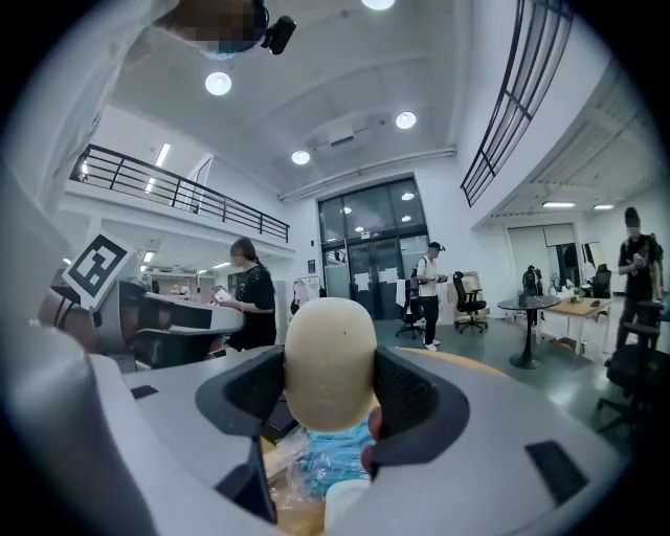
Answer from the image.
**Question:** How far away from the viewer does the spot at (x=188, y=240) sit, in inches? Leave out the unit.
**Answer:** 101.5

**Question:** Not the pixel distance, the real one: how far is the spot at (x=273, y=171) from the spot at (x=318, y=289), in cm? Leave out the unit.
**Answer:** 390.7

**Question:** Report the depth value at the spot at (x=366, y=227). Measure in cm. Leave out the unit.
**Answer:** 473.7

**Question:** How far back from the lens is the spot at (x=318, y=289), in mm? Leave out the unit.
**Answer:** 4494

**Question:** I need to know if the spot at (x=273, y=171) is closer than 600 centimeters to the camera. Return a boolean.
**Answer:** true

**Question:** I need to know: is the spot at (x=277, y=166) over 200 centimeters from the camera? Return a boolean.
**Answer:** true

